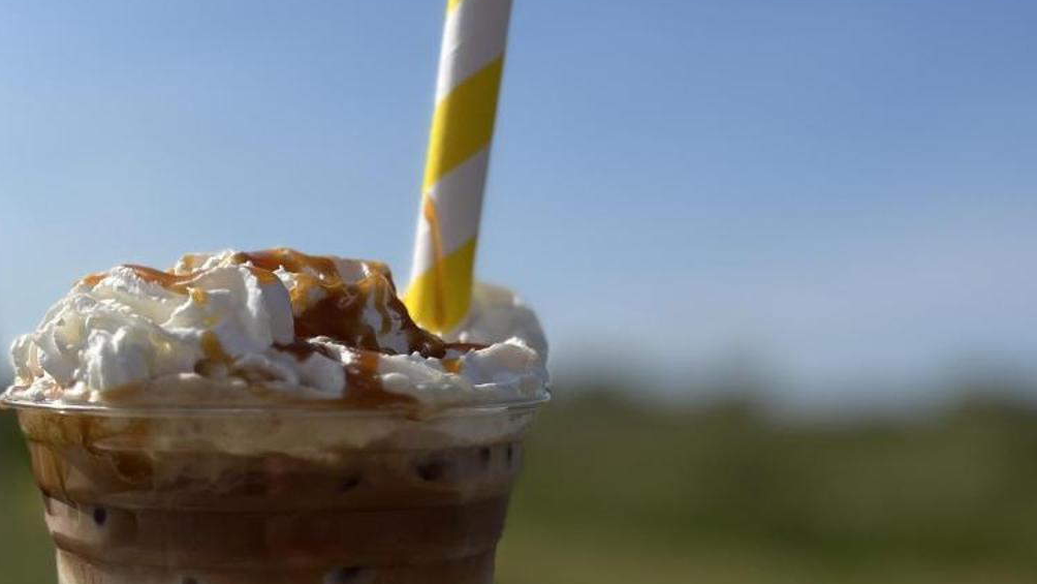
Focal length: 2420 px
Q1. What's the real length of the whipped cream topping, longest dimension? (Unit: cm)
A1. 8.8 cm.

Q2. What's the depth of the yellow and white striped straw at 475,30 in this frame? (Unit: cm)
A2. 43.4 cm.

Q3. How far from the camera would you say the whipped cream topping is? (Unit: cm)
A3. 40.5 cm.

